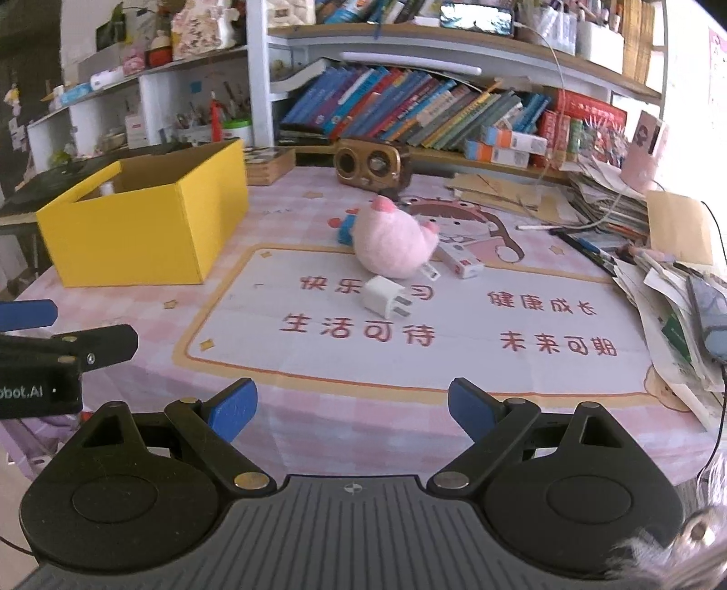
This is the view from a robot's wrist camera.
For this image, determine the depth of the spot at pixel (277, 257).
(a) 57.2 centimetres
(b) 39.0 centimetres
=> b
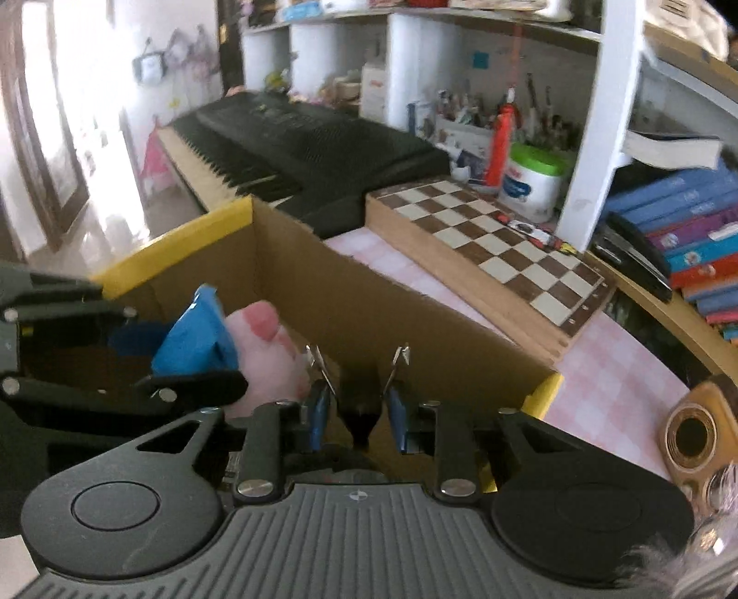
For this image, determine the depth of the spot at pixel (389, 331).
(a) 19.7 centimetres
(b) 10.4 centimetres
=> a
